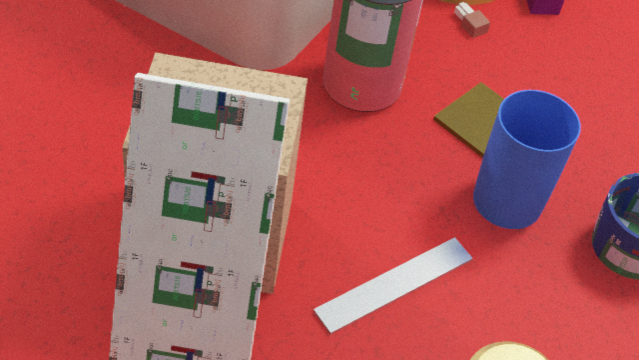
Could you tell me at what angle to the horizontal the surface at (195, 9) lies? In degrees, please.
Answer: 90
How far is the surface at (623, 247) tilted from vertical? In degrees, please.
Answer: 3
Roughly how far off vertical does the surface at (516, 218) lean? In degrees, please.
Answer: 3
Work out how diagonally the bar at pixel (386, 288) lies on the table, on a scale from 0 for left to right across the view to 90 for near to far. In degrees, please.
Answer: 33
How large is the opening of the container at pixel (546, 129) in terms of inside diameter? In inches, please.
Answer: 2.2
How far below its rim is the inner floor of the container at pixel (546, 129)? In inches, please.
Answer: 3.4
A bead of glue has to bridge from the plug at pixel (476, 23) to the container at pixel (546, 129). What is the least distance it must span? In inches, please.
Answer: 6.0
